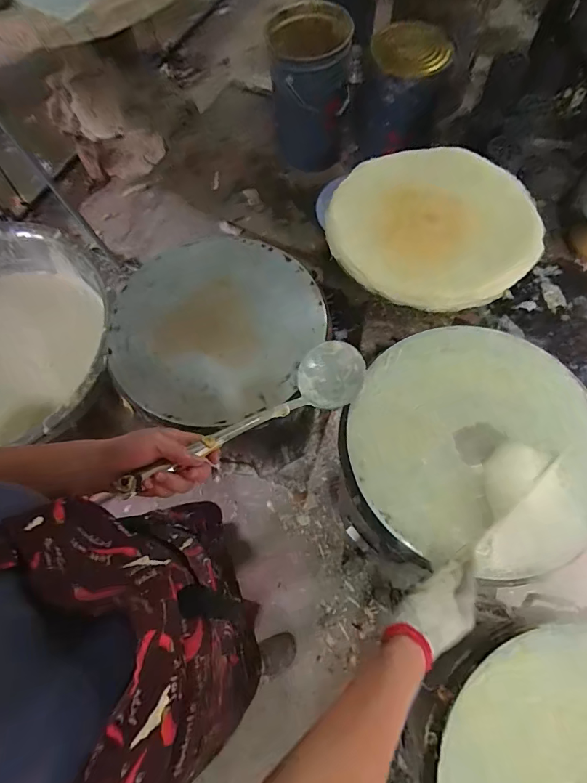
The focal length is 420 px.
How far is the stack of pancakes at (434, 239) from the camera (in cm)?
79.3
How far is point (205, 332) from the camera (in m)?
0.768
